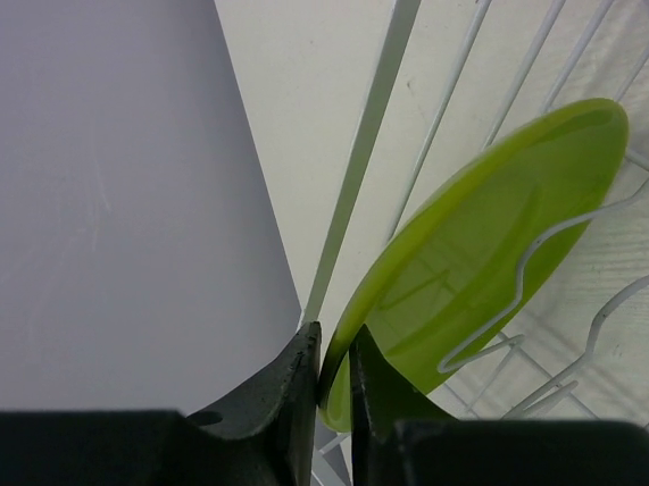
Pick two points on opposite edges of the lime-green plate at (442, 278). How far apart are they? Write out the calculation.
Real span ≈ 13.0 cm
Opposite edges: (324, 418), (603, 99)
Span in the image = √((603 - 324)² + (418 - 99)²) = 424 px
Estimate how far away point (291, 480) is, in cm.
7.8
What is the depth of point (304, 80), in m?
0.311
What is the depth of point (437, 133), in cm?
24.8
